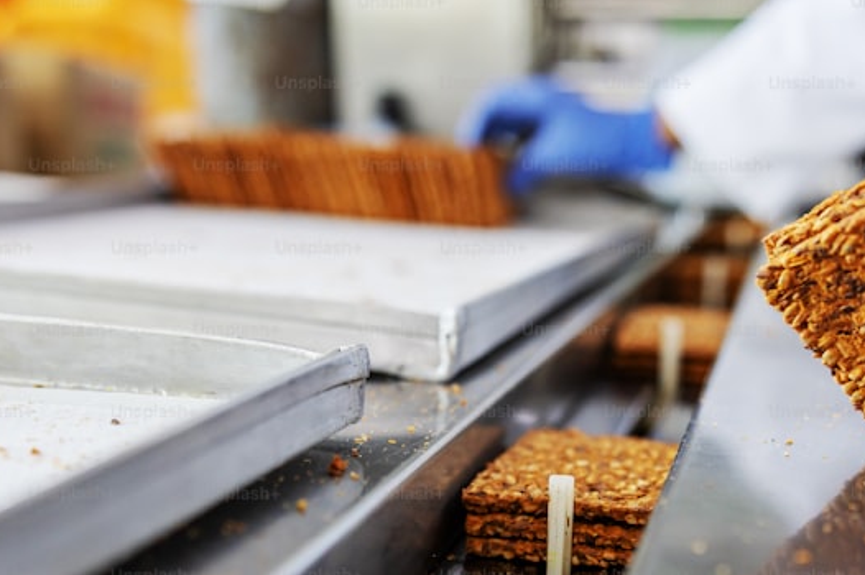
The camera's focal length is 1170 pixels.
Input: For the white plastic divider clip near (559, 536) and the blue nitrile glove near (564, 133), which is farther from the camera?
Output: Of the white plastic divider clip near (559, 536) and the blue nitrile glove near (564, 133), the one farther from the camera is the blue nitrile glove.
